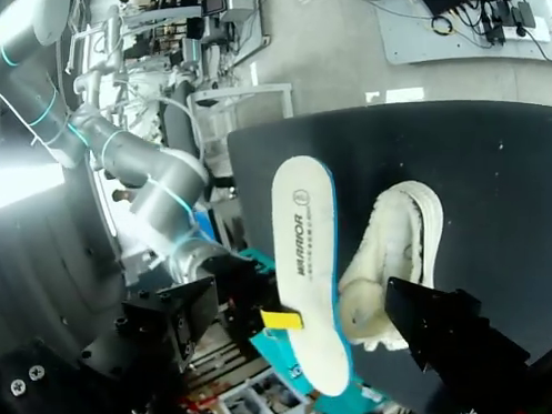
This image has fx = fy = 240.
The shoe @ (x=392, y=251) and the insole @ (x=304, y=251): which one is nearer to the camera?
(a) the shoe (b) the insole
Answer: (b)
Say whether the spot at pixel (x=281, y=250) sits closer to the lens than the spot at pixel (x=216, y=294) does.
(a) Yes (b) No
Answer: (b)
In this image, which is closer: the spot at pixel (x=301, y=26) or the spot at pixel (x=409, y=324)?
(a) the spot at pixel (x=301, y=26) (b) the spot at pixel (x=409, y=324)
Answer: (b)
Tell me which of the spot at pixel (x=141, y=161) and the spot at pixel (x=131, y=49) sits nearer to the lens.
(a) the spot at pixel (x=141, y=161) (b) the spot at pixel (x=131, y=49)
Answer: (a)
